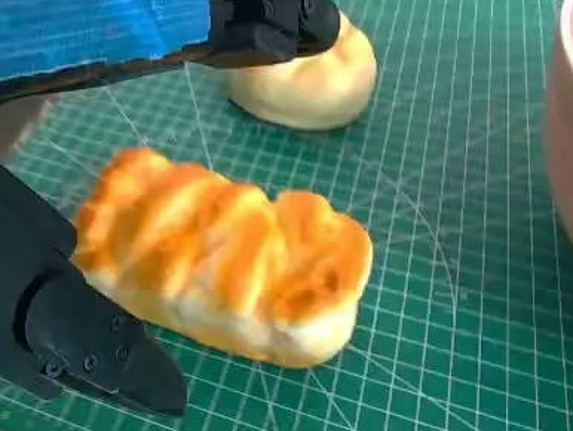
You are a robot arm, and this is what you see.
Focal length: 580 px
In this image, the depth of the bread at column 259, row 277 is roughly 0.190 meters.
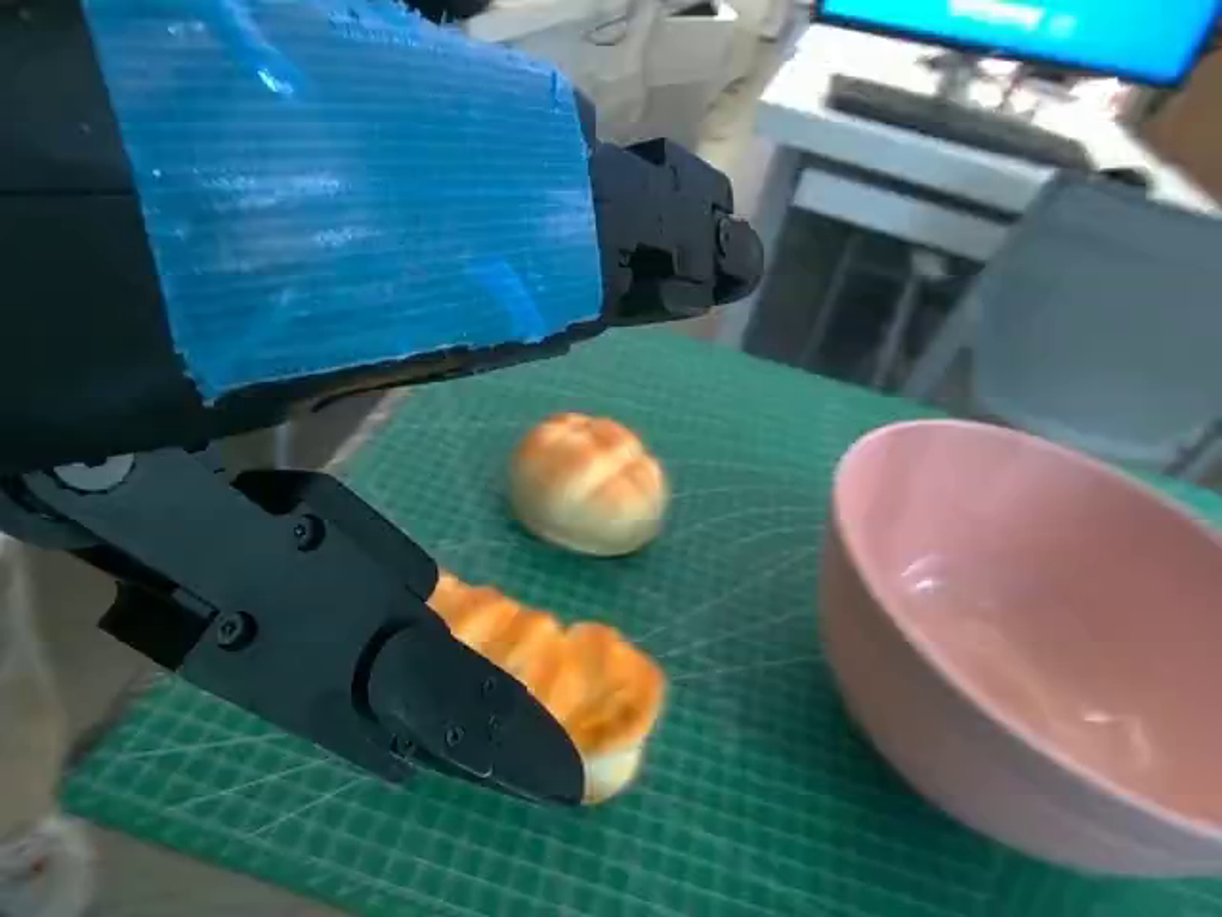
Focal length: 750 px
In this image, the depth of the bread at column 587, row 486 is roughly 0.336 meters.
